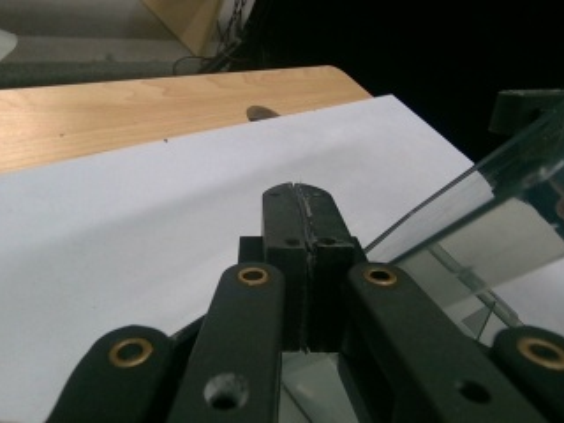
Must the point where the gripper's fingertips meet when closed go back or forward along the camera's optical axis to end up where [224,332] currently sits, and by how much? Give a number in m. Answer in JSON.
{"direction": "back", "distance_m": 0.055}

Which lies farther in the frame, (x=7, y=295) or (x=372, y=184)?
(x=372, y=184)

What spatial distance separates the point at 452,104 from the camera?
2.839 ft

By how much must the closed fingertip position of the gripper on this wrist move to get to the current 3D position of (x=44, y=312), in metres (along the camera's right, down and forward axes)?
(-0.112, 0.045, 0.058)

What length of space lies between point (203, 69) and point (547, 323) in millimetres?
1527

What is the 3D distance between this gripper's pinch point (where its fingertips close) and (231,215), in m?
0.157

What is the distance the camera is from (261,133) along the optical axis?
0.353 meters

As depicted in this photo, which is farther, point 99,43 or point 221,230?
point 99,43

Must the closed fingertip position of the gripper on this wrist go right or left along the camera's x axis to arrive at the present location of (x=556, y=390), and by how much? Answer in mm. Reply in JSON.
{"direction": "right", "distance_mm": 33}

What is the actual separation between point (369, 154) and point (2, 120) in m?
0.332

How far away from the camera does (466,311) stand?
10.04 inches

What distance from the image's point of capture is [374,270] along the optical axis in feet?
0.250

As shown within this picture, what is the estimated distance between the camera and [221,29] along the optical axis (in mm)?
1756

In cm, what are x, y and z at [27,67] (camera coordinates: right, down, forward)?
(-89.4, -50.5, 127.1)

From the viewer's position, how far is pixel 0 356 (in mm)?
151

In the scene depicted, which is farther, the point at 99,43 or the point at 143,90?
the point at 99,43

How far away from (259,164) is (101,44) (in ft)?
5.170

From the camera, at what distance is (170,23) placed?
1866 mm

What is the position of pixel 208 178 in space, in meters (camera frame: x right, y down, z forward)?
(-0.054, -0.024, 0.280)

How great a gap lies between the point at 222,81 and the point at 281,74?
105mm

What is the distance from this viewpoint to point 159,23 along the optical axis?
1.869 m

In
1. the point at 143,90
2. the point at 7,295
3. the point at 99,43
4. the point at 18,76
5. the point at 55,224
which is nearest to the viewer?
the point at 7,295

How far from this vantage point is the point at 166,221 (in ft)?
0.778

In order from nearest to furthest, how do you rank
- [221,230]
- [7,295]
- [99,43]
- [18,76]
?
[7,295] → [221,230] → [18,76] → [99,43]

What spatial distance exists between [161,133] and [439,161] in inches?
13.19

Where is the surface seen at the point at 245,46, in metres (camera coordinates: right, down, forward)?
(-0.138, -0.623, 1.438)

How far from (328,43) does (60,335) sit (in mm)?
1139
